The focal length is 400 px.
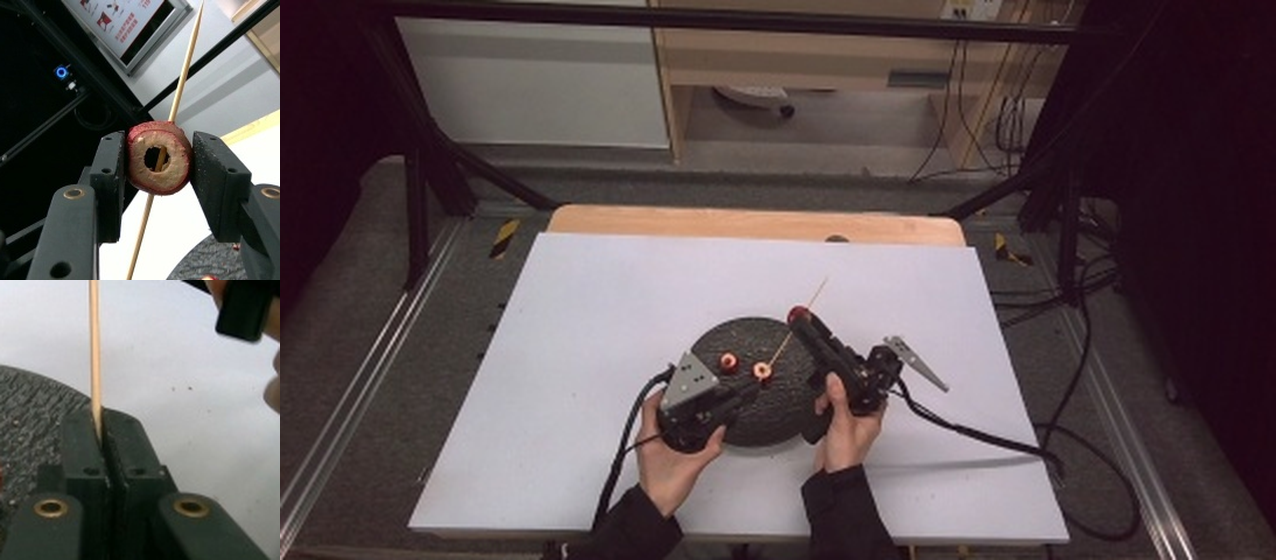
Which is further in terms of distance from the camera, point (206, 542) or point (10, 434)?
point (10, 434)

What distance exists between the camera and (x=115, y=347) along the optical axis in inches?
13.71

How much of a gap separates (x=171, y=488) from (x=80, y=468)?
0.02 meters

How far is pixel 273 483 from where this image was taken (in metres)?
0.27

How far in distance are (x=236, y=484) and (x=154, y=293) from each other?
0.27 metres

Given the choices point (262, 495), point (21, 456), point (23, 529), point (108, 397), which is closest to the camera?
point (23, 529)

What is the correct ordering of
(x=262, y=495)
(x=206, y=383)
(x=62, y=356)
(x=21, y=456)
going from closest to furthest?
(x=21, y=456)
(x=262, y=495)
(x=62, y=356)
(x=206, y=383)

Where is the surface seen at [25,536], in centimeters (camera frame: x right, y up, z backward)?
(-1.8, -1.9, -6.2)

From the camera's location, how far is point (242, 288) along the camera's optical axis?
16.4 cm

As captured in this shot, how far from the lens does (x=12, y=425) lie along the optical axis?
0.22m

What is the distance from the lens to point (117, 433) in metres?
0.09

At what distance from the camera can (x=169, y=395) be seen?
1.029 ft

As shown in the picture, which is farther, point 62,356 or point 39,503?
point 62,356

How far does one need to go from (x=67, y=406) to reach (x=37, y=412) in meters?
0.02

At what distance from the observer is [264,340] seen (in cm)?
43.5

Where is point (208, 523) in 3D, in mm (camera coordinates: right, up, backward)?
(11, -17, -70)

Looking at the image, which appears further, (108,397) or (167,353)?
(167,353)

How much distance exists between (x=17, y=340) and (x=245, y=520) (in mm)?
210

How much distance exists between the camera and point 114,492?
83 millimetres

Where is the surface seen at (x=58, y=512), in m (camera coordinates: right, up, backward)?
(-0.014, -0.016, -0.069)

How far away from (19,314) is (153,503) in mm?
307

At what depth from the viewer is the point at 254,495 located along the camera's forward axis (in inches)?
10.19

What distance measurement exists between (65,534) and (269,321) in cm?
13.8
